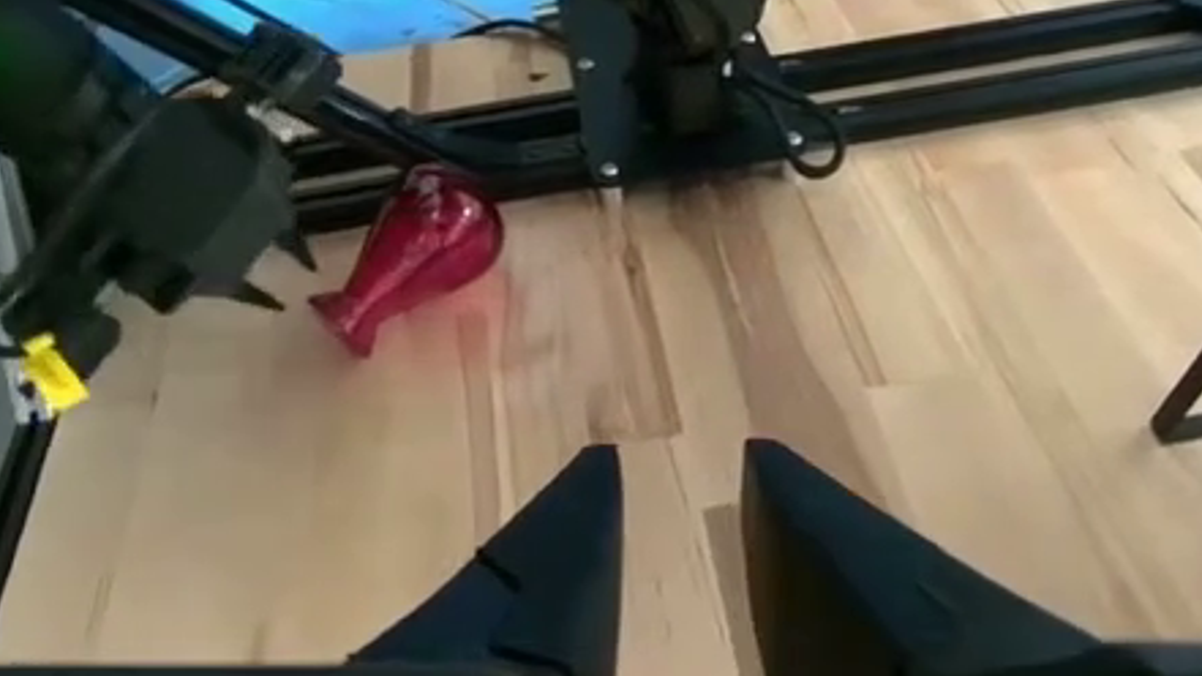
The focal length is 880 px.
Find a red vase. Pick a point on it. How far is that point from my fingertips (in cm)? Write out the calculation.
Where the fingertips would meet: at (683, 478), depth ≈ 10.9 cm
Red vase: at (432, 246), depth ≈ 46.1 cm
Ahead = object depth − fingertip depth = 46.1 − 10.9 = 35.2 cm
Right of the fingertips ≈ -9.7 cm
Down from the fingertips ≈ -6.1 cm
Straight-line distance = √(ahead² + right² + down²) = √(35.2² + (-9.7)² + (-6.1)²) = 37.0 cm
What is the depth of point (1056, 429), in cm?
39.5
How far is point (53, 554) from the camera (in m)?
0.41
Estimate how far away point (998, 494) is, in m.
0.38
